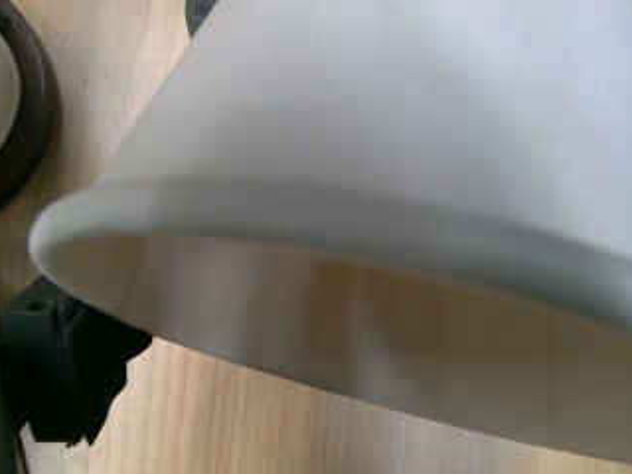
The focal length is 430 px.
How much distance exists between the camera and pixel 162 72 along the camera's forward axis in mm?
170

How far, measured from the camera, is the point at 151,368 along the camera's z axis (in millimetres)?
157

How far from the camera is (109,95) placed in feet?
0.542

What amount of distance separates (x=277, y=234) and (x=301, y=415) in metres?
0.148

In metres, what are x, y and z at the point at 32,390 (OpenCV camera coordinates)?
(-0.045, 0.024, 0.064)

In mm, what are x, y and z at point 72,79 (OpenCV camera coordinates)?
(-97, -62, 163)

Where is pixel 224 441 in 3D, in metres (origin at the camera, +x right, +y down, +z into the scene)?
(-0.035, 0.077, 0.159)

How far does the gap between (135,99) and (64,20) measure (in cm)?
4.3

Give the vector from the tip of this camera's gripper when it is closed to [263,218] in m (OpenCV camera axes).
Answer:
(-0.006, -0.004, -0.077)

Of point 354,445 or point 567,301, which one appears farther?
point 354,445

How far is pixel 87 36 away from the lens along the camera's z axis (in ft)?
0.545

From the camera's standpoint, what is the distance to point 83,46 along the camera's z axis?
0.543 ft

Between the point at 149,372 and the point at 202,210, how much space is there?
0.142 meters

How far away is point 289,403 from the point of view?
0.165 m

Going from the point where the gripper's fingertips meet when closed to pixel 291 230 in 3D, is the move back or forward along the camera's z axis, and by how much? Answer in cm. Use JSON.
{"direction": "back", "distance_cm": 7.8}

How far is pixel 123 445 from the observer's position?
0.501 feet

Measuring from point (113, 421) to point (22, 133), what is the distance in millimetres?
111

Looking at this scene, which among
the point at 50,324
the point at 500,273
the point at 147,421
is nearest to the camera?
the point at 500,273

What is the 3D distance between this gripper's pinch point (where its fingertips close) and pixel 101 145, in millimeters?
107

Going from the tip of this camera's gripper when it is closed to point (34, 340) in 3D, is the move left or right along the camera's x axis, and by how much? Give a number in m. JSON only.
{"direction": "left", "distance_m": 0.045}

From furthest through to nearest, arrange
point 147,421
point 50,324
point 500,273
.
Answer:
1. point 147,421
2. point 50,324
3. point 500,273

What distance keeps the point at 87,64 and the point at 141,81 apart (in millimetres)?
22

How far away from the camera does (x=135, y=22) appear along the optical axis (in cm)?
17.0

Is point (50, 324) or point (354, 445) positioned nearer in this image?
point (50, 324)

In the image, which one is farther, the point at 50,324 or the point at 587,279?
the point at 50,324

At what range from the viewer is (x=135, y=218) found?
40 mm

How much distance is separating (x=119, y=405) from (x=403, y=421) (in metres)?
0.110
